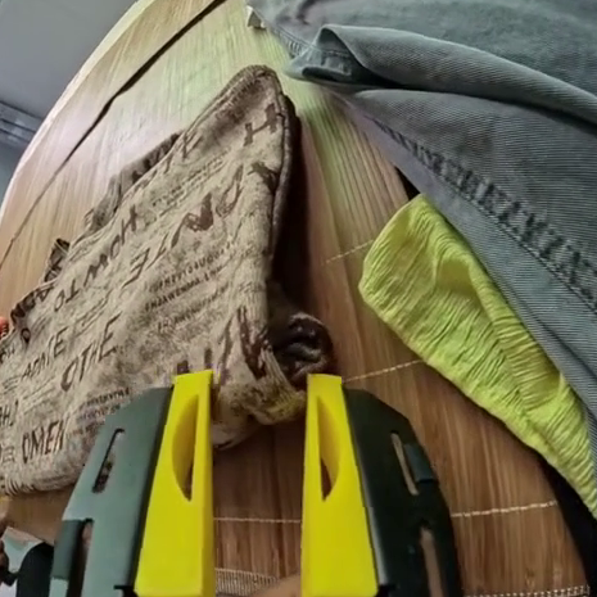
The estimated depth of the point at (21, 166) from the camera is 47.2in.
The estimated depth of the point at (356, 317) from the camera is 6.7in.
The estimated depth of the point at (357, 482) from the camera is 2.9in.
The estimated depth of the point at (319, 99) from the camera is 9.6in.
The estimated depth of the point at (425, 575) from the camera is 2.1in.
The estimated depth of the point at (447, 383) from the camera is 5.3in.
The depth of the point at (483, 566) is 3.9in.
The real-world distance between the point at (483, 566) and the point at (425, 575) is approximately 3.0in.
